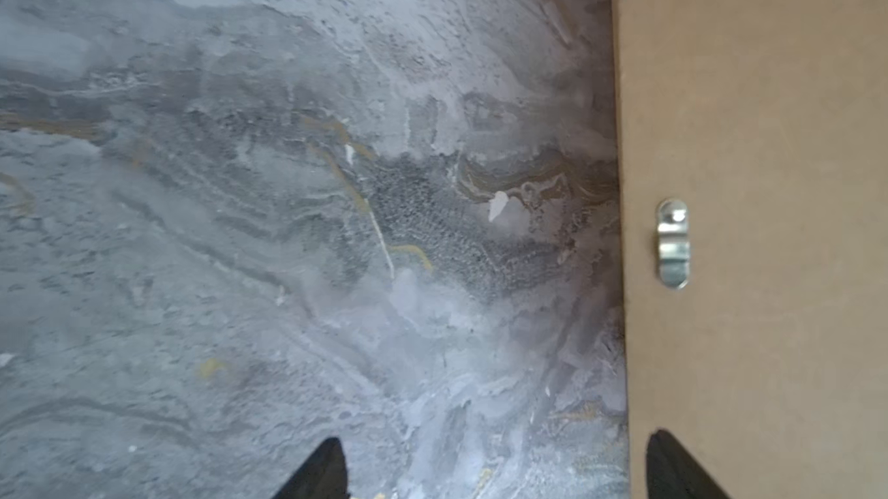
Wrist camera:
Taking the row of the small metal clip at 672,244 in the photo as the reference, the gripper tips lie below it.
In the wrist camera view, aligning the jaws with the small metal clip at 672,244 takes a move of 5.0 centimetres to the right and 2.4 centimetres up.
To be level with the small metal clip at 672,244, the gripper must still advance 4.2 centimetres.
